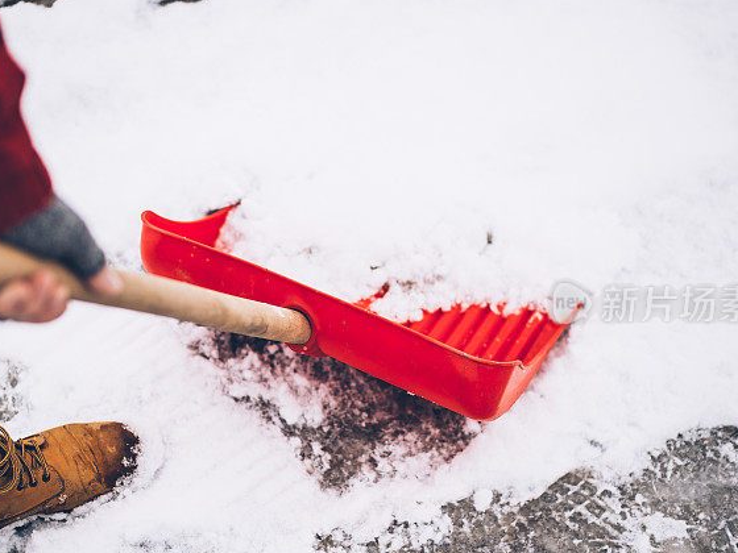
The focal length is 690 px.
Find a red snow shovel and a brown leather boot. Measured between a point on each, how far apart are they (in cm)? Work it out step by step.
Red snow shovel: pixel (372, 341), depth ≈ 77.0 cm
Brown leather boot: pixel (28, 474), depth ≈ 77.5 cm
Offset in the image plane ≈ 41.3 cm
Depth offset = 77.5 - 77.0 = 0.5 cm
Distance = √(offset in the image plane² + depth offset²) = √(41.3² + 0.5²) = 41.3 cm
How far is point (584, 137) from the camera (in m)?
1.09
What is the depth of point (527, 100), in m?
1.12
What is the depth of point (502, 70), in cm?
115.3
